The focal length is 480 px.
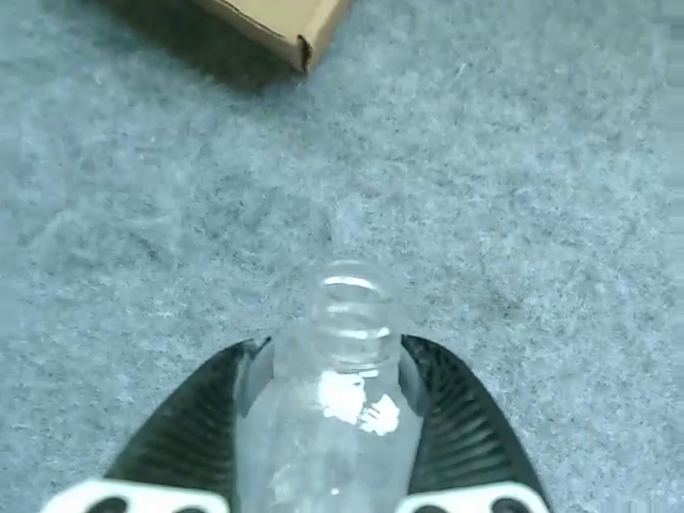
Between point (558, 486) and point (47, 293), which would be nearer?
point (47, 293)

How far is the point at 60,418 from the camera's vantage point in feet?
0.707

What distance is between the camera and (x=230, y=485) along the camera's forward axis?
0.081m

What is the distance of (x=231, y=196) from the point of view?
21.4 cm

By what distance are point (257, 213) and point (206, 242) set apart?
0.026 meters

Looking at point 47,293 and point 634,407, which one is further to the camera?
point 634,407

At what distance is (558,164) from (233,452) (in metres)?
0.197

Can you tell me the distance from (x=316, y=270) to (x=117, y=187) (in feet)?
0.308

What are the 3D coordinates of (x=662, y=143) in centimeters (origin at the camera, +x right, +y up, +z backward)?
(14.6, 5.4, -22.9)

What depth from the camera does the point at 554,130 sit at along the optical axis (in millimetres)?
224

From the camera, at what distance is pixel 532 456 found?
23.5cm

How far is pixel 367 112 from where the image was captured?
21.7 centimetres

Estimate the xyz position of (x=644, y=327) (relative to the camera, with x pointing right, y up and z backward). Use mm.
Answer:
(142, -34, -236)

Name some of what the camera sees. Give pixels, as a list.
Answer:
- open bottle (343, 310)

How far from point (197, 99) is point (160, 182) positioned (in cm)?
3.9

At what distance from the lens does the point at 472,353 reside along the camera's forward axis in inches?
9.02

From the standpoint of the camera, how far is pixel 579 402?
0.771ft
